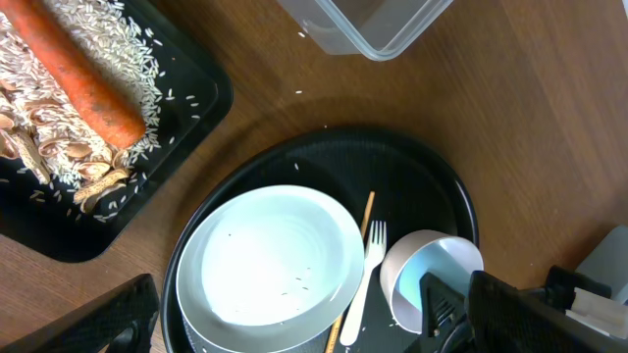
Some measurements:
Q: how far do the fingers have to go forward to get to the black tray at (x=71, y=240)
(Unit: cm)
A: About 13.9 centimeters, forward only.
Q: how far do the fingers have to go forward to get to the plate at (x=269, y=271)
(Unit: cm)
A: About 18.3 centimeters, forward only.
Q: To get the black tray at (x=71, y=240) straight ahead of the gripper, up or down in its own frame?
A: For pointing at the black tray at (x=71, y=240), the required vertical shift in the gripper frame is down.
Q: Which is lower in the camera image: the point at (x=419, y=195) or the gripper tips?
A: In the camera image, the gripper tips appear lower than the point at (x=419, y=195).
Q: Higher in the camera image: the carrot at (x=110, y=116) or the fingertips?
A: The carrot at (x=110, y=116) is higher in the camera image.
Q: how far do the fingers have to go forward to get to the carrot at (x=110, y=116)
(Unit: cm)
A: About 15.2 centimeters, forward only.
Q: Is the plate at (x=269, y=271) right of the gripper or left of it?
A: Left, that's it.
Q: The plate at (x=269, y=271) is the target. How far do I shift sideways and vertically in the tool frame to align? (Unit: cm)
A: Aligning the claw with the plate at (x=269, y=271) in gripper coordinates takes 4.8 centimeters to the left and 16.1 centimeters down.
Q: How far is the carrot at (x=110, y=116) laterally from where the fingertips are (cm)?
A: 14.7 centimeters to the left to line up with the carrot at (x=110, y=116).
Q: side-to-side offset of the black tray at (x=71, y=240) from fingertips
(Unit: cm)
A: Approximately 20.1 centimeters to the left.
